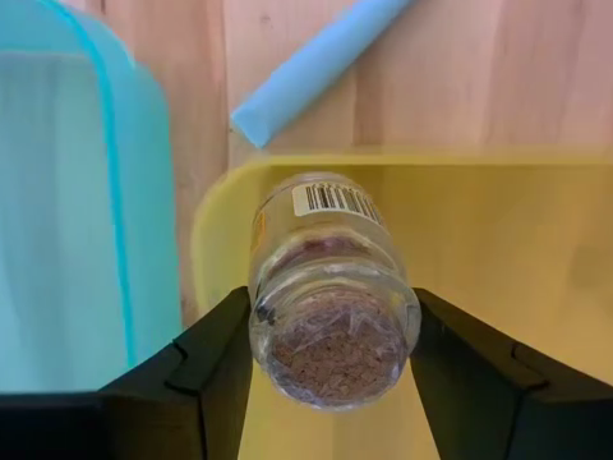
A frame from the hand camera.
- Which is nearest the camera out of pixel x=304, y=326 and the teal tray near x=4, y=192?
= pixel x=304, y=326
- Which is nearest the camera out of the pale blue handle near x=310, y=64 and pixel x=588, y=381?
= pixel x=588, y=381
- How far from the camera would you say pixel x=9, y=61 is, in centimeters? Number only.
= 13.3
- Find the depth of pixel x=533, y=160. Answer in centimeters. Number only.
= 15.5
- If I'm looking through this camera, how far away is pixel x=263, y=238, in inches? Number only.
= 4.1
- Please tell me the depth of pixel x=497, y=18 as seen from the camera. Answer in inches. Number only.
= 5.5
